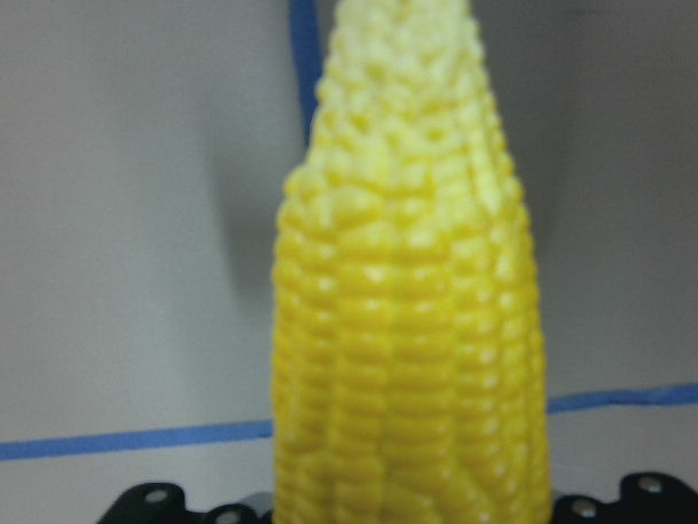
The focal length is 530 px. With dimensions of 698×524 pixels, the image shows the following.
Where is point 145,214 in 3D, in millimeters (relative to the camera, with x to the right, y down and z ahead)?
(-73, -17, 190)

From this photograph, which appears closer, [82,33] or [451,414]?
[451,414]

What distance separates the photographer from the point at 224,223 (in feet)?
0.624

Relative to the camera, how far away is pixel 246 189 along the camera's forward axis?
18.6 cm

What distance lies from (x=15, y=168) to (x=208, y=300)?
8.1 cm

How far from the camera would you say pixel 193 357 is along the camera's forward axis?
0.208 m

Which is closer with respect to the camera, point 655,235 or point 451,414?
point 451,414

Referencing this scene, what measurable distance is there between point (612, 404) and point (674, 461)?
0.041 meters

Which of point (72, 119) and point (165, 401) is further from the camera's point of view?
point (165, 401)

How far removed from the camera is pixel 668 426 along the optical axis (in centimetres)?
21.3

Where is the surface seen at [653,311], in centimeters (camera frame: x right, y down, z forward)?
(11.4, 1.9, 19.7)

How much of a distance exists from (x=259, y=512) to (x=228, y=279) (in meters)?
0.104

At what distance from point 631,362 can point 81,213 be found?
0.214 metres

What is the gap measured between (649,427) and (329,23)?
19.8 centimetres

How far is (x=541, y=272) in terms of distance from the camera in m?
0.193

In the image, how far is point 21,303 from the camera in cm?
20.2

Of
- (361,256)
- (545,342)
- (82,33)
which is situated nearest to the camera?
(361,256)

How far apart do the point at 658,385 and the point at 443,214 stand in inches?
6.61

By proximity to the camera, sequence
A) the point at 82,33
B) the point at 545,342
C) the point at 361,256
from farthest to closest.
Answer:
the point at 545,342
the point at 82,33
the point at 361,256

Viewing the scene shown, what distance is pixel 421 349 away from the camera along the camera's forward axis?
91mm

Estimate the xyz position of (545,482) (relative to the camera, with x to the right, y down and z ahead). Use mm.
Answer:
(41, 46, 110)

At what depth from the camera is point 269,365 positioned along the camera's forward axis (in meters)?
0.208

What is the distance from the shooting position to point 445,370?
0.302ft
